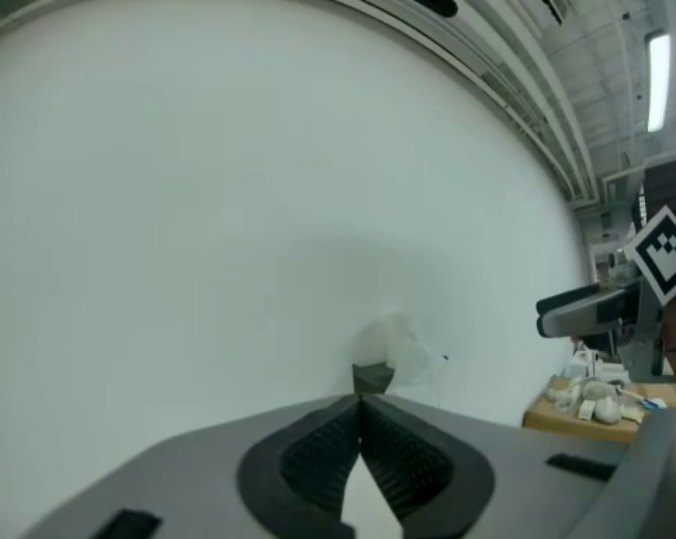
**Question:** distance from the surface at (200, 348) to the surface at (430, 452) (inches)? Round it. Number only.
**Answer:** 13

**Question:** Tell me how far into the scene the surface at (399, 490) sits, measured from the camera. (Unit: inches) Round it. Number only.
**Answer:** 2

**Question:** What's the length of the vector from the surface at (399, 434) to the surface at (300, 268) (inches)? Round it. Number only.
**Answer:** 13

